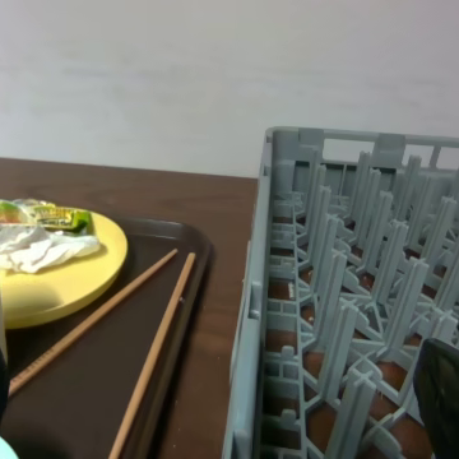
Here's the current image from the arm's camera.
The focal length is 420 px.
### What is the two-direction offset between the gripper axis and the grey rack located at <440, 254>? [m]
0.225 right and 0.115 down

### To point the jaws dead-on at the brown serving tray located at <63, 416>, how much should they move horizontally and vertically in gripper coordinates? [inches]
3.6 left and 6.0 down

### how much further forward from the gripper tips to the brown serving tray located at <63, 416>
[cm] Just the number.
12.0

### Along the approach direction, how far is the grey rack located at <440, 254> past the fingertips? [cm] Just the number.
27.7

